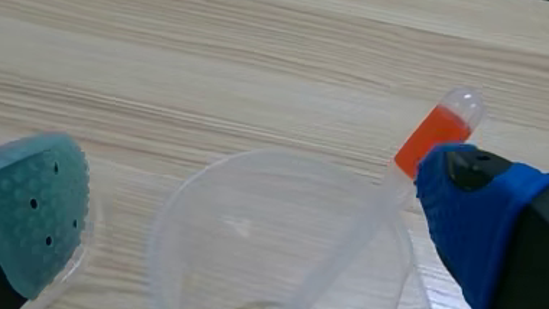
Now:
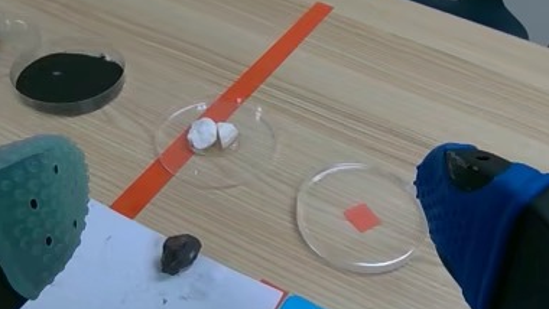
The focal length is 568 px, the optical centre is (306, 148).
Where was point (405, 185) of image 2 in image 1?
hidden
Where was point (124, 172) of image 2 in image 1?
out of view
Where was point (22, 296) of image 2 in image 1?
on the gripper
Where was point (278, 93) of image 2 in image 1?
out of view
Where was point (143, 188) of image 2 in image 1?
out of view
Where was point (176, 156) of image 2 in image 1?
out of view
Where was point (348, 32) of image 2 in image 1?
out of view
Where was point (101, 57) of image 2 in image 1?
out of view
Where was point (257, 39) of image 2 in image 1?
out of view
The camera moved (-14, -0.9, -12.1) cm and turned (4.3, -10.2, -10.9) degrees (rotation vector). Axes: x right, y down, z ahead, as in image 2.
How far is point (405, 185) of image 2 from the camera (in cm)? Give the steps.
In image 1: hidden, so can't triangulate
Estimated depth ≈ 42.3 cm
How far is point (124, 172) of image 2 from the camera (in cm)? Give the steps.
In image 1: out of view, so can't triangulate
Estimated depth ≈ 40.4 cm
